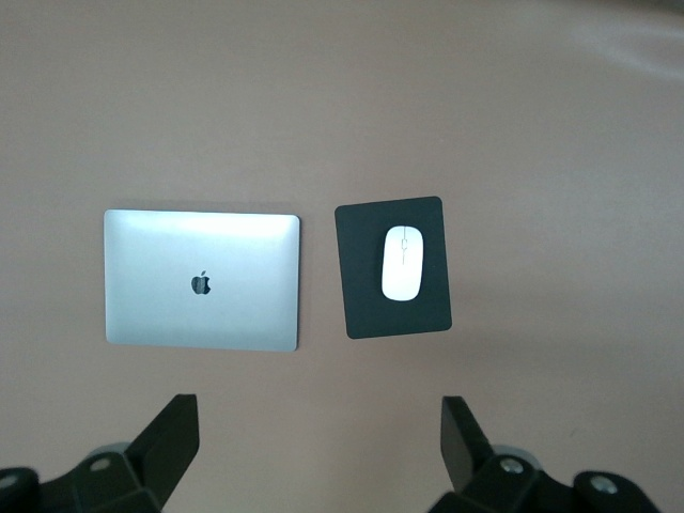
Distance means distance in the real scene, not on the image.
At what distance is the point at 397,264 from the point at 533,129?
0.293 m

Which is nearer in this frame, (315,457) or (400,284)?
(400,284)

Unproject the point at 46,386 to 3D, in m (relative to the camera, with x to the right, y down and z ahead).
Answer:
(-0.483, 0.203, 0.664)

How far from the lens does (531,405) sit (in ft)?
2.142

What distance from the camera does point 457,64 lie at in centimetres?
62.0

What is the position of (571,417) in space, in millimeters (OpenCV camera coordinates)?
(359, 248, 653)

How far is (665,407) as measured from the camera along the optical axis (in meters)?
0.650

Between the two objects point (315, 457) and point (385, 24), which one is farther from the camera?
point (315, 457)

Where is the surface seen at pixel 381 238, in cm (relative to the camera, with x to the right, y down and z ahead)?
(5.5, -3.4, 63.7)

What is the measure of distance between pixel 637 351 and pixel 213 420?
681 millimetres

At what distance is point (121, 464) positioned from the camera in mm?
105

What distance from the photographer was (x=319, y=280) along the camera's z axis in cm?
64.4

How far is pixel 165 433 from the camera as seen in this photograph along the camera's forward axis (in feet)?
0.404

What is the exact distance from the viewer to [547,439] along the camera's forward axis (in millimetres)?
656

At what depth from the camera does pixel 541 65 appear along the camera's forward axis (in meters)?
0.618

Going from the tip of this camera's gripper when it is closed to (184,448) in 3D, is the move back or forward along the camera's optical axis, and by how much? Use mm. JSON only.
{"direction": "back", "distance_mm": 24}

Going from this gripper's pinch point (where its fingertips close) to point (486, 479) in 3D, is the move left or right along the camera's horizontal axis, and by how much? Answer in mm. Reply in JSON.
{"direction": "right", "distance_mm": 45}

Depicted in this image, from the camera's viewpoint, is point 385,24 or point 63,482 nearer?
point 63,482

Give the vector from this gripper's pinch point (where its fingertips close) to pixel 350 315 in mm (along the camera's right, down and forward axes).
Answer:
(18, 23, 482)

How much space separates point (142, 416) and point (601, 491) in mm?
718

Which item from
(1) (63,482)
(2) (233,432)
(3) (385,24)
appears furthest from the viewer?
(2) (233,432)

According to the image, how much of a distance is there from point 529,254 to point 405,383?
0.910 feet

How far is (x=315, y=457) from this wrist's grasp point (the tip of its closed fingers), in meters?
0.563

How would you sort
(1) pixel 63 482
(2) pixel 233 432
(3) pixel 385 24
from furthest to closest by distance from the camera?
(2) pixel 233 432
(3) pixel 385 24
(1) pixel 63 482

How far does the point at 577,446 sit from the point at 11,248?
0.954 metres

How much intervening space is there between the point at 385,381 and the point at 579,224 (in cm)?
38.6

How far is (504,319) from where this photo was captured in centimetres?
64.4
